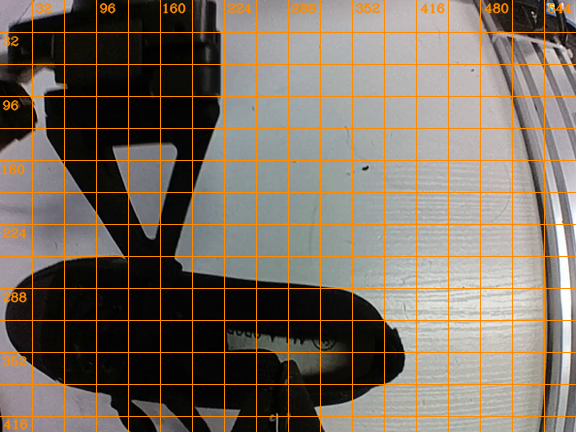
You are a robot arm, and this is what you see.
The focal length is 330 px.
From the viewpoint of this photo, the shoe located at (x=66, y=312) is 16 cm away.
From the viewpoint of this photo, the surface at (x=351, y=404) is 17 cm away.
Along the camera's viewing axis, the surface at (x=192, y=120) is 11 cm out.
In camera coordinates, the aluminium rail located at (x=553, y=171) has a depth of 19 cm.
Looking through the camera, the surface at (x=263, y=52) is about 27 cm away.
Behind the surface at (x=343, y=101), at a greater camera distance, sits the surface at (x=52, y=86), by 5 cm.
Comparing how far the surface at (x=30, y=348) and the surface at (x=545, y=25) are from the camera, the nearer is the surface at (x=30, y=348).
